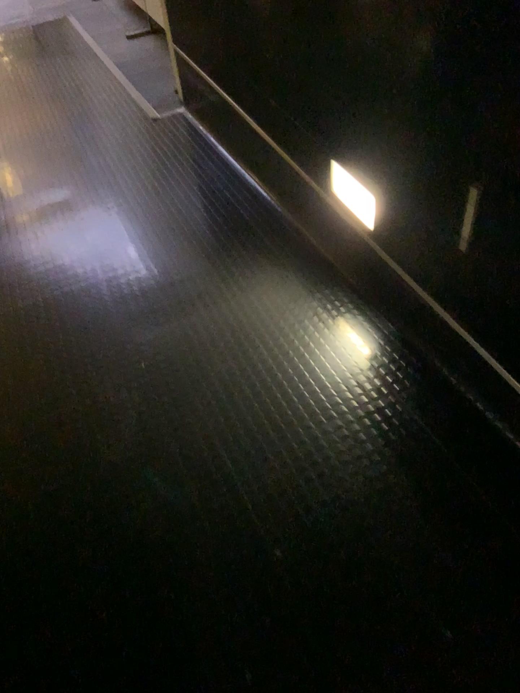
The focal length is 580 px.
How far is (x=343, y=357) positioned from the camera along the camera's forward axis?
1720mm

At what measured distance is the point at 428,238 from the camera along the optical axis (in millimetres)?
1456

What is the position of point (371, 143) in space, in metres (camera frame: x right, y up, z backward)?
(0.30, 0.52, -1.54)

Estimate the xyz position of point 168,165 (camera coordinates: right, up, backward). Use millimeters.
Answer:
(-435, 834, -2773)

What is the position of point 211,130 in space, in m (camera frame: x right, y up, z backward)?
(-0.23, 1.03, -2.86)

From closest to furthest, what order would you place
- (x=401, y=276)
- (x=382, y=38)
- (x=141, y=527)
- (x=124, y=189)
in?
1. (x=382, y=38)
2. (x=141, y=527)
3. (x=401, y=276)
4. (x=124, y=189)

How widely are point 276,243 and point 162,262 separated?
1.43 ft

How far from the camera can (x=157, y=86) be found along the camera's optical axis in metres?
3.91

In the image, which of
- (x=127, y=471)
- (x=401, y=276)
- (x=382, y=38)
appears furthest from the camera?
(x=401, y=276)

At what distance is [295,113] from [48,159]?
63.6 inches

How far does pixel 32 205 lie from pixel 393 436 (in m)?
1.99

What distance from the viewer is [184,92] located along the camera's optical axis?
10.2 ft

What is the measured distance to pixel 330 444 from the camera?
4.90 feet

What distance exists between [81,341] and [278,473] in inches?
33.6

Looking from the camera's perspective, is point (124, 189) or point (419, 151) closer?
point (419, 151)

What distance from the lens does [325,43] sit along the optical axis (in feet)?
5.05

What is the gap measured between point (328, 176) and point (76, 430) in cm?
111

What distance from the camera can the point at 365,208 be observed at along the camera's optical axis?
68.3 inches

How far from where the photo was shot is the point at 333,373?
1675mm

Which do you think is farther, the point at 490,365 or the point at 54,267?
the point at 54,267

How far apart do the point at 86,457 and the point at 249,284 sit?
2.67 feet

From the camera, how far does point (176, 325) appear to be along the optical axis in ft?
6.29

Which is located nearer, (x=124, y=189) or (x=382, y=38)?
(x=382, y=38)
